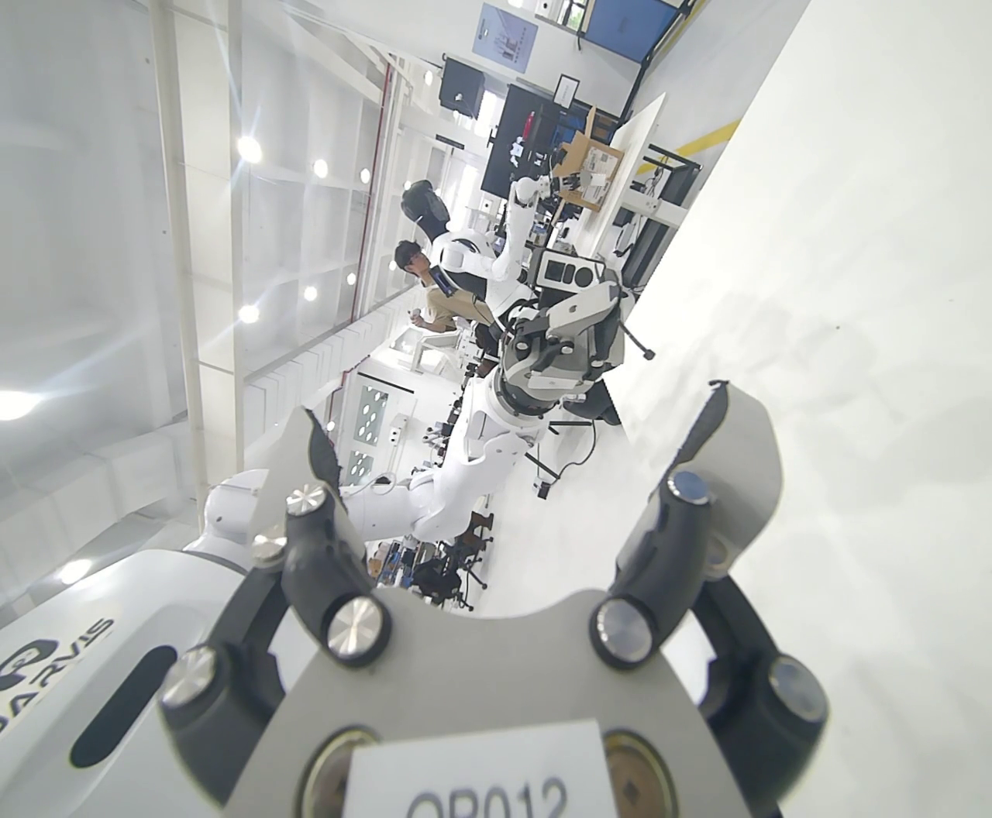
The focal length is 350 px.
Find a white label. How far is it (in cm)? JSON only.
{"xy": [549, 771], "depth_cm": 4.6}
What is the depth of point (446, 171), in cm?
477.3
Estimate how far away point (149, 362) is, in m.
3.162
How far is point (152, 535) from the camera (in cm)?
369.0
